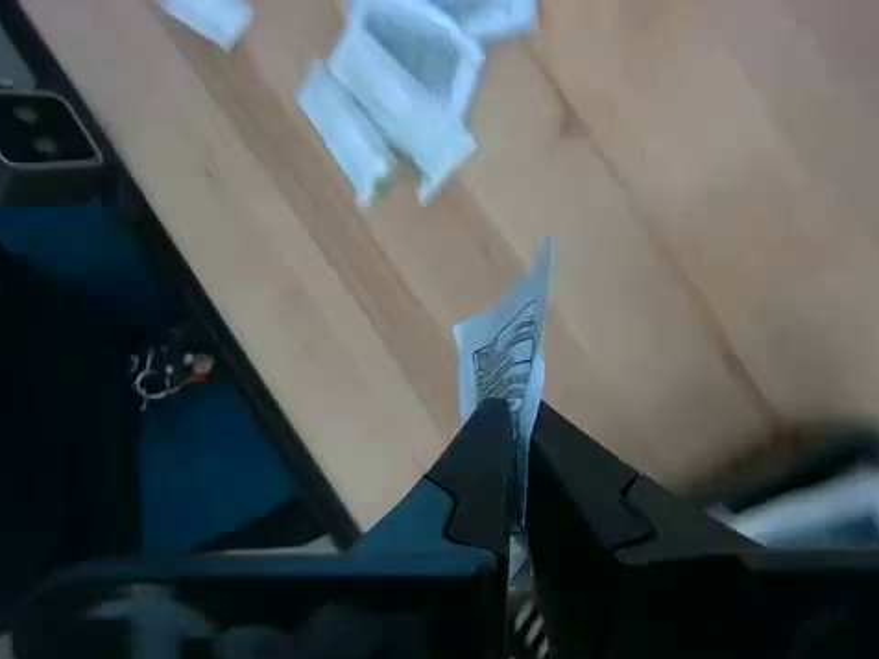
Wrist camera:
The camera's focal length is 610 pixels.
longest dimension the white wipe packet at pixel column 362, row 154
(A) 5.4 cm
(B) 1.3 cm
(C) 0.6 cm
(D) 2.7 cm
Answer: (A)
